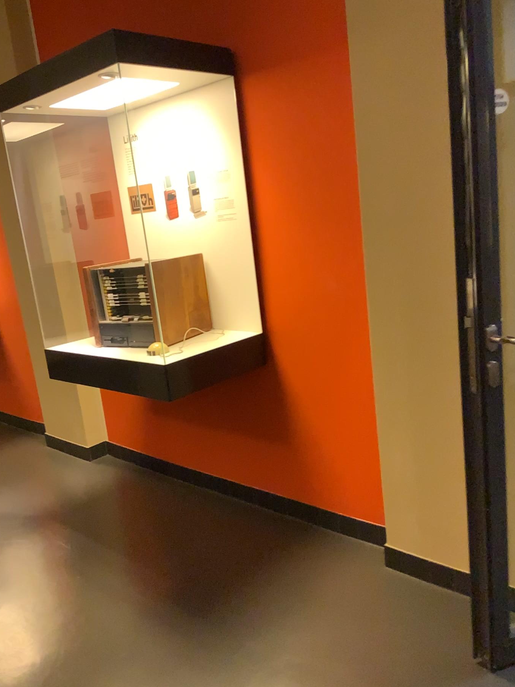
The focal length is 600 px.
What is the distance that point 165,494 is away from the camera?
10.7ft

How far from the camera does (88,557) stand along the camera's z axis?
2.71 meters

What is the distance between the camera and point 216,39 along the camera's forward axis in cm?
255

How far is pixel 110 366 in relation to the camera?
2.54m

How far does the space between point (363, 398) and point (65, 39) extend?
96.1 inches

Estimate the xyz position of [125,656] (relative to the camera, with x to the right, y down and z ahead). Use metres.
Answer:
(-0.45, 1.07, 2.06)

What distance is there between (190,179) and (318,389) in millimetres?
1144

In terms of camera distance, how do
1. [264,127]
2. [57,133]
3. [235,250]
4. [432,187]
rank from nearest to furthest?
[432,187], [264,127], [235,250], [57,133]

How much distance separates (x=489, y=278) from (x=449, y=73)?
0.53m

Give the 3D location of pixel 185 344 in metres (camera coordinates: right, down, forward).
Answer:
(-0.31, 0.00, 2.57)

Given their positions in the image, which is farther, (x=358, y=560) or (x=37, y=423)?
(x=37, y=423)

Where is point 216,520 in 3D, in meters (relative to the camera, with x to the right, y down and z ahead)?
(-0.20, 0.86, 2.94)

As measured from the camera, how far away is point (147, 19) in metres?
2.79

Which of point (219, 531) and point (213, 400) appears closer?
point (219, 531)

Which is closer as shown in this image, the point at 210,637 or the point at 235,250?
the point at 210,637

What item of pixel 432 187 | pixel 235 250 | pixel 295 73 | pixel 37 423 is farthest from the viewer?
pixel 37 423

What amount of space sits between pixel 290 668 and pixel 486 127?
1.72m

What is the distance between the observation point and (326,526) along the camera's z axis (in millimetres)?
2741

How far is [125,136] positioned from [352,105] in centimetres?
143

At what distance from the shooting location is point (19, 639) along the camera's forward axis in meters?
2.20

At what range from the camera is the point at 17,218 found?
3821mm

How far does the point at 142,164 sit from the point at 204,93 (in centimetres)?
55

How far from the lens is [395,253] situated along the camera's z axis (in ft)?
6.85
